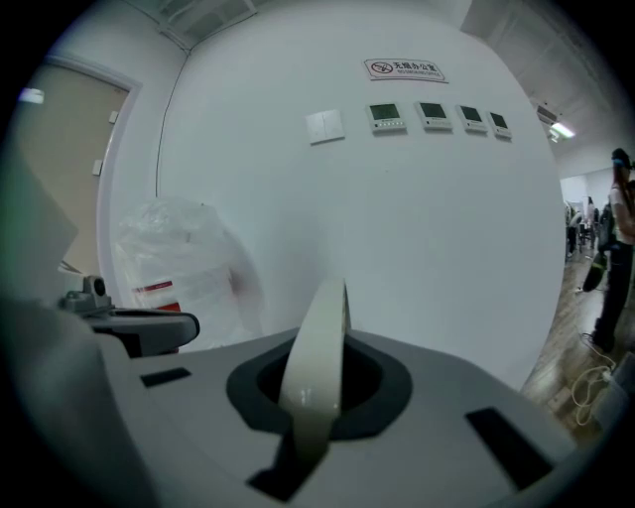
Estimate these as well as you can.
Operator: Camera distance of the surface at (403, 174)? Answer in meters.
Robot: 0.318 metres, roughly.
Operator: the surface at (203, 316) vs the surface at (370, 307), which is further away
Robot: The surface at (370, 307) is the more distant one.
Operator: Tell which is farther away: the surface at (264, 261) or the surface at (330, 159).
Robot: the surface at (264, 261)
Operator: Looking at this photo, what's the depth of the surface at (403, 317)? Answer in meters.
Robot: 0.345 metres or so.
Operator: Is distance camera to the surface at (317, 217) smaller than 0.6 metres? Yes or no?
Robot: Yes
